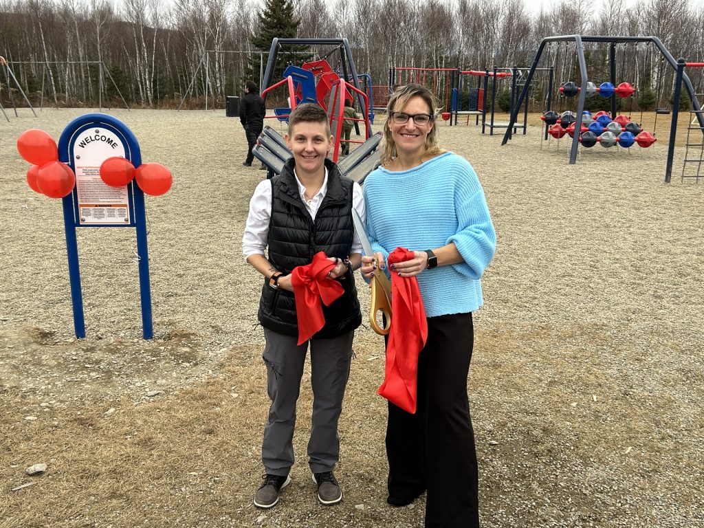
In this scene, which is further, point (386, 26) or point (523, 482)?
point (386, 26)

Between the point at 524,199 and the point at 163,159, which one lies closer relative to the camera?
the point at 524,199

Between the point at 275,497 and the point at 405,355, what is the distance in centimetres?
92

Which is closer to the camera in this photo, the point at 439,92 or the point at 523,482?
the point at 523,482

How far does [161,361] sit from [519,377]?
7.49 ft

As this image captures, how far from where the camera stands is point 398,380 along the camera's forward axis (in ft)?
7.09

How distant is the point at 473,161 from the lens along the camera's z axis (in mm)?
13617

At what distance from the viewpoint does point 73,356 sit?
394cm

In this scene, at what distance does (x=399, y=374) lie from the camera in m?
2.16

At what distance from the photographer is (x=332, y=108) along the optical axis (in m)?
10.4

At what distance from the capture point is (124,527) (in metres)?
2.40

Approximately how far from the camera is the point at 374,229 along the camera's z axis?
2354 millimetres

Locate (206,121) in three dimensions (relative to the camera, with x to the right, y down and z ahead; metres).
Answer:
(-5.61, -5.50, 23.30)

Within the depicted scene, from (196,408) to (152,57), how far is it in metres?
38.7

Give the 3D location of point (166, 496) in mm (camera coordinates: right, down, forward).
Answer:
(-796, 997, 2588)

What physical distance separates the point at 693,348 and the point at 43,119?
2383 cm

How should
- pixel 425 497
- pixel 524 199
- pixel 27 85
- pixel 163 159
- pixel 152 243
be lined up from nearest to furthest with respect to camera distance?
pixel 425 497 < pixel 152 243 < pixel 524 199 < pixel 163 159 < pixel 27 85

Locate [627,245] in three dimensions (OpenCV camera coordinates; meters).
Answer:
(3.12, -0.21, 6.84)

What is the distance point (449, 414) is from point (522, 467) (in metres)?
0.93

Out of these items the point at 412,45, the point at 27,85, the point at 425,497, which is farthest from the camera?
the point at 412,45

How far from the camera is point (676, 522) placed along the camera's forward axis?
8.08ft

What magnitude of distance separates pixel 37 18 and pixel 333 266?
170ft

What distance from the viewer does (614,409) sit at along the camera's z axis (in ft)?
11.0
